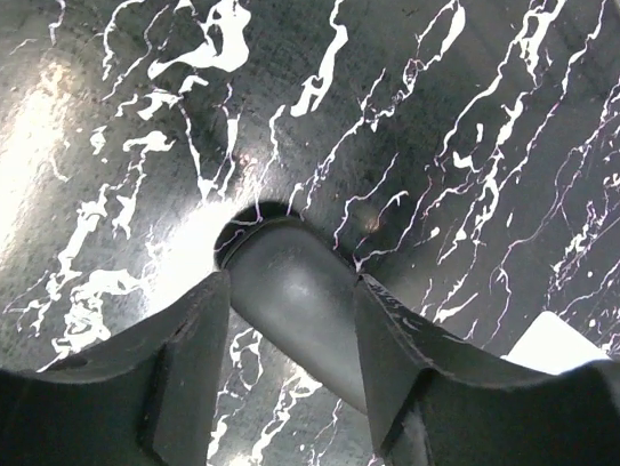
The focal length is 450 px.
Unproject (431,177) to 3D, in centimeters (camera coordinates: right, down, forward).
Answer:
(7.5, -3.5, 27.9)

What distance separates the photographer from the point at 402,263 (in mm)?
292

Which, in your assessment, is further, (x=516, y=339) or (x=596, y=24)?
(x=516, y=339)

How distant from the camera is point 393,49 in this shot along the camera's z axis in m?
0.245

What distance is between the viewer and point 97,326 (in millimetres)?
239

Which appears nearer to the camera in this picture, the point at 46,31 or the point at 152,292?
the point at 46,31

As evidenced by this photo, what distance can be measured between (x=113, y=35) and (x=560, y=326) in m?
0.373

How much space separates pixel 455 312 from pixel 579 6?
211 millimetres

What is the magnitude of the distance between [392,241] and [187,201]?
0.423 ft

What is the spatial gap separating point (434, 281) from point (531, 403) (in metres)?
0.268

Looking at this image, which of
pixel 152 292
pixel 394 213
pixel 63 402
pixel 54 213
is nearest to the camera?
pixel 63 402

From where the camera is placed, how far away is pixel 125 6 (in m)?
0.196

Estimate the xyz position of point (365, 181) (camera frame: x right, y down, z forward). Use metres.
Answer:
(0.033, -0.031, 0.265)

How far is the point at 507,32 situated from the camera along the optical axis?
26.4cm

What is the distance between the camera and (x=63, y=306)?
230mm

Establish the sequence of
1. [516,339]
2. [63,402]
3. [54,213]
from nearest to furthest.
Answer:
[63,402] → [54,213] → [516,339]

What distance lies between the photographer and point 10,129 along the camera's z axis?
197mm

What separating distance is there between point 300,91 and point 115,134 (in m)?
0.096

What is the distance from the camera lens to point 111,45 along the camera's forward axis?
0.200 metres

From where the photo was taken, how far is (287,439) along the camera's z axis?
308 mm

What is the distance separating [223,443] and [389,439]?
0.753 feet

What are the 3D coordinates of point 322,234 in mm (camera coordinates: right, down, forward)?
(7, 1, 267)

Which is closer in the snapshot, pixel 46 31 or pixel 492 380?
pixel 492 380
